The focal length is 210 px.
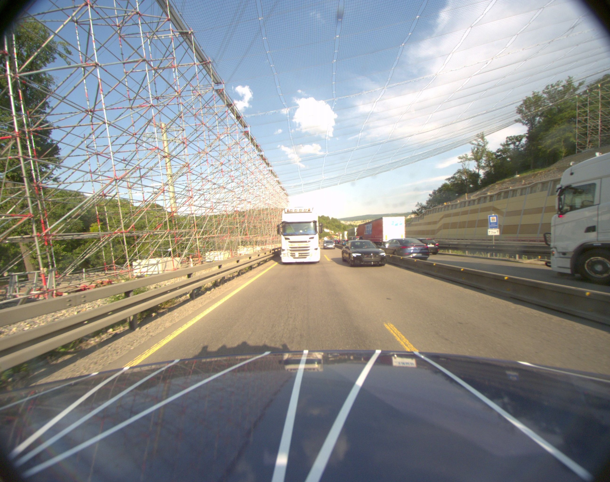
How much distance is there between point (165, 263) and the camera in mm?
11669

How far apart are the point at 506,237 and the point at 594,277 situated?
63301 millimetres

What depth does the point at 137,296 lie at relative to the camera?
3.97 m

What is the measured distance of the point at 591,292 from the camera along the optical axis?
19.0 feet

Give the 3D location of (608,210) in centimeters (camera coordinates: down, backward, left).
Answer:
(-91, -591, -834)

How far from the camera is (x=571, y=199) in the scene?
23.9 feet

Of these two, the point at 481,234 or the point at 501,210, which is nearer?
the point at 501,210

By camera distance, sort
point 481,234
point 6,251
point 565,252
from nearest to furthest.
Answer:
point 565,252, point 6,251, point 481,234

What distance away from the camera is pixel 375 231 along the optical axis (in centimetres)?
2770

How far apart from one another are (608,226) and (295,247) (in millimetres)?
11532

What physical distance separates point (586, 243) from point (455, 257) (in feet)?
33.8

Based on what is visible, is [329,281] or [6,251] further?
[6,251]

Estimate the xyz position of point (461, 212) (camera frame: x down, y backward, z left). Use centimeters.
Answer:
(-1148, -7857, -5713)

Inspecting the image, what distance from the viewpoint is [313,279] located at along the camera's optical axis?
894 cm

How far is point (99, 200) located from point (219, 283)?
8.52 metres

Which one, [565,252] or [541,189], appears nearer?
[565,252]

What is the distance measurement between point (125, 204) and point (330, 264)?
13281 mm

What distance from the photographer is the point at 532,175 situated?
6650 centimetres

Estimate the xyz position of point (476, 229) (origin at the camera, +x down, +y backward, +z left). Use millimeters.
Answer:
(-4583, -69593, -55360)

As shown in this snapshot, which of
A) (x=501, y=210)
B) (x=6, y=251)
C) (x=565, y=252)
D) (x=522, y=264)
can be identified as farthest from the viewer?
(x=501, y=210)

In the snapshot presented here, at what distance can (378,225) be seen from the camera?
26.5 metres

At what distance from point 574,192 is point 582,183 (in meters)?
1.11

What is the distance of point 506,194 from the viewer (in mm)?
60844
